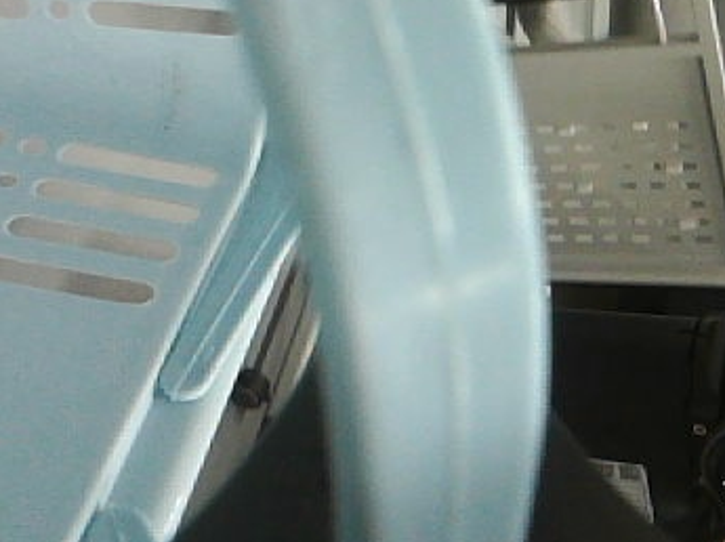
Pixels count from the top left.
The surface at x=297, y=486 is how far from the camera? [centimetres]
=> 8.6
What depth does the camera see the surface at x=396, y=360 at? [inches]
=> 2.5
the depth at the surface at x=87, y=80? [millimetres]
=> 342
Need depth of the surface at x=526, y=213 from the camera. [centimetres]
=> 6.6
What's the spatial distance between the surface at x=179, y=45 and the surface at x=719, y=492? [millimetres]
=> 306
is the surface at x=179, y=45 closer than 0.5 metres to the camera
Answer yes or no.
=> yes
